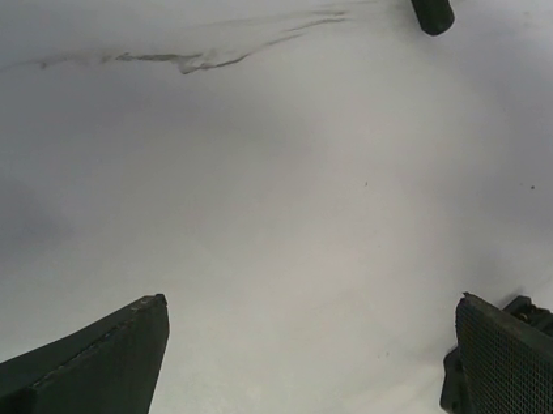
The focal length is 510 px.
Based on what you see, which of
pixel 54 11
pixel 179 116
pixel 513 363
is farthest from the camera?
pixel 179 116

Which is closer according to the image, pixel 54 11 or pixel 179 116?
pixel 54 11

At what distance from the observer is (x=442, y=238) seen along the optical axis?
0.962ft

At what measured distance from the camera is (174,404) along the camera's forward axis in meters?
0.197

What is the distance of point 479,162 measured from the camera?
12.41 inches

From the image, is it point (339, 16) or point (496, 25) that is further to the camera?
point (496, 25)

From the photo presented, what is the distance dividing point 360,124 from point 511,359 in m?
0.169

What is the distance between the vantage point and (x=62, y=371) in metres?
0.092

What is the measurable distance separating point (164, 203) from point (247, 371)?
80mm

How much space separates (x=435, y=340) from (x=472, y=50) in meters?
0.177

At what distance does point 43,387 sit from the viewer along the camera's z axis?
8.6 centimetres

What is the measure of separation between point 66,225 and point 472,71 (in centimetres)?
25.0

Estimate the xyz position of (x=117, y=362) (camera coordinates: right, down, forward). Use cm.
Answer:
(-3.6, 3.5, 11.5)

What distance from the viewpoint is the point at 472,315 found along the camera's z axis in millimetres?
132

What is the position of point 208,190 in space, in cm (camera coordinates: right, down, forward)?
(-2.7, -0.6, 20.7)

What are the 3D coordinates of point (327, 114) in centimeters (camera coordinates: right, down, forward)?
(2.4, -4.3, 24.3)

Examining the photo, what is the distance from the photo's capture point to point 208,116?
207 mm

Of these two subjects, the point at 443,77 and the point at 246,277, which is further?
the point at 443,77

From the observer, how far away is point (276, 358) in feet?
0.737

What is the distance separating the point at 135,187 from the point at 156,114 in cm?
2.8

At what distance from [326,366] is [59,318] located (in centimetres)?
12.4

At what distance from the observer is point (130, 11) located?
190 mm

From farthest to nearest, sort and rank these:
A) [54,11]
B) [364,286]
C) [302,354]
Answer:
[364,286] > [302,354] > [54,11]
